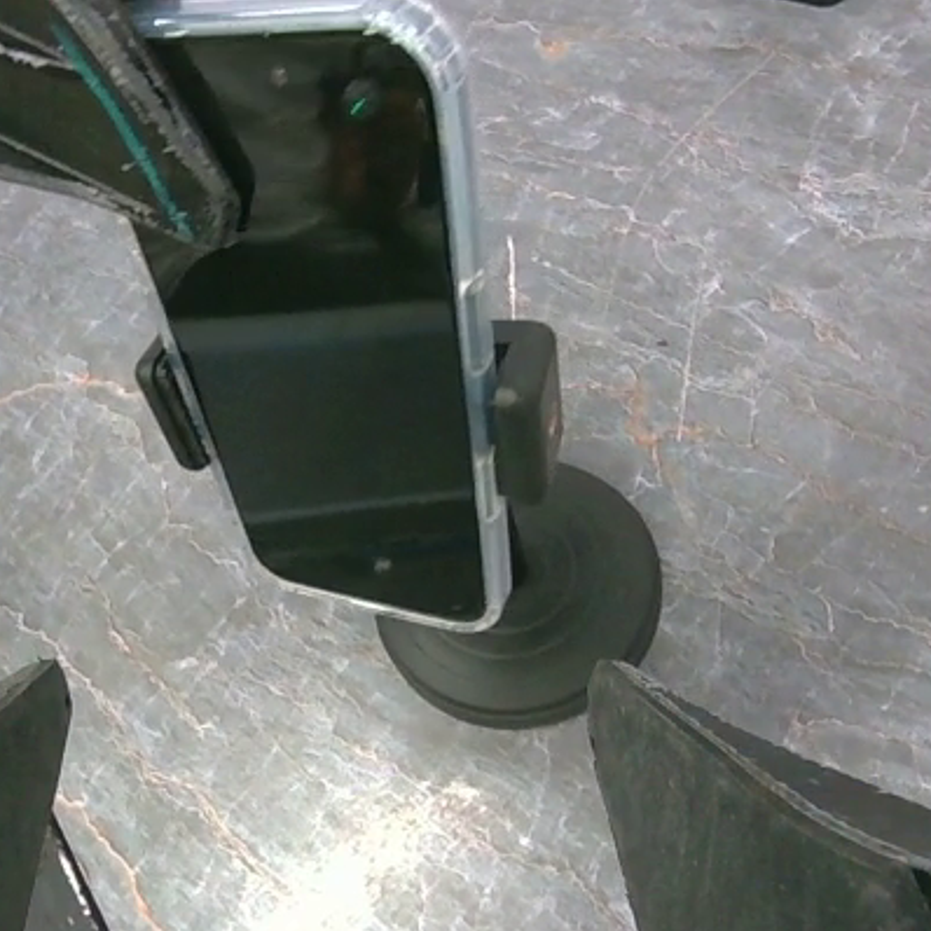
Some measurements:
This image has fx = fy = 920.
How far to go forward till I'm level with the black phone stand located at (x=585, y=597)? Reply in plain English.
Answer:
The approach depth from the fingertips to the black phone stand located at (x=585, y=597) is about 0.129m.
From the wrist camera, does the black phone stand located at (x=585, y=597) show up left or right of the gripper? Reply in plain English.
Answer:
Horizontally, the black phone stand located at (x=585, y=597) is offset from the gripper to the right.
